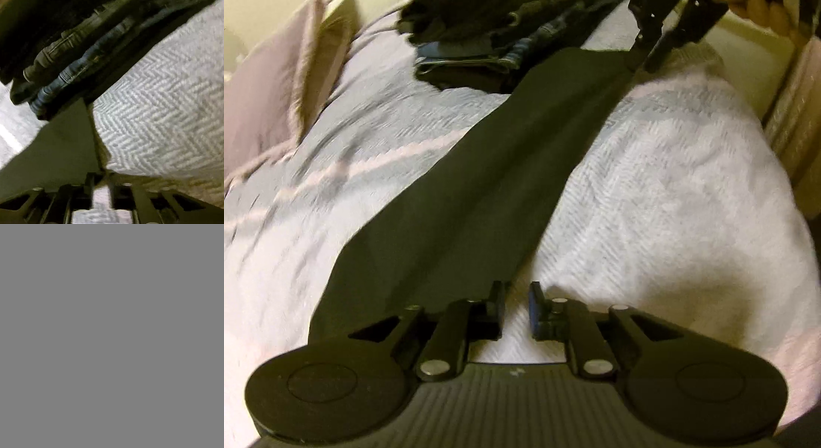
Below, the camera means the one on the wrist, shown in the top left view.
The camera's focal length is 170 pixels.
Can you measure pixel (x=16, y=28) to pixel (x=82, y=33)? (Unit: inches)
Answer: 3.1 in
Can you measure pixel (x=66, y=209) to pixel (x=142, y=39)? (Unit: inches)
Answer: 7.0 in
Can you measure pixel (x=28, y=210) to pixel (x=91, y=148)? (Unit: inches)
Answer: 4.2 in
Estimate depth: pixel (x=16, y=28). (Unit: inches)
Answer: 6.3 in
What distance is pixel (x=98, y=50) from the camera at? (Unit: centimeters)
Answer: 19.0 cm
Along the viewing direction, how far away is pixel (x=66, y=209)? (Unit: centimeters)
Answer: 6.5 cm
